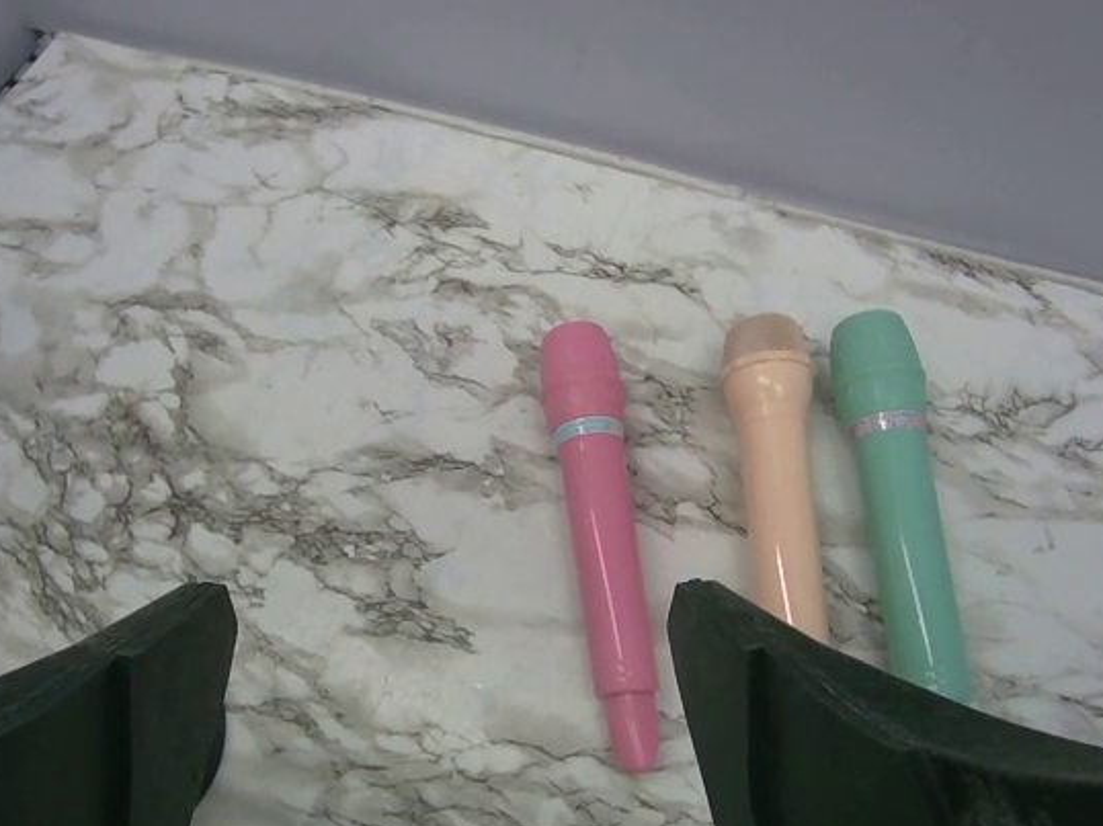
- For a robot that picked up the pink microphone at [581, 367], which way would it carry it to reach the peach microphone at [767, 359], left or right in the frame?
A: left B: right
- B
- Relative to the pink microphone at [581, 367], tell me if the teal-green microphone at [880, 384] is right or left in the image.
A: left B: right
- B
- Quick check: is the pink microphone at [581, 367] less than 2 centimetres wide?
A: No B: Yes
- A
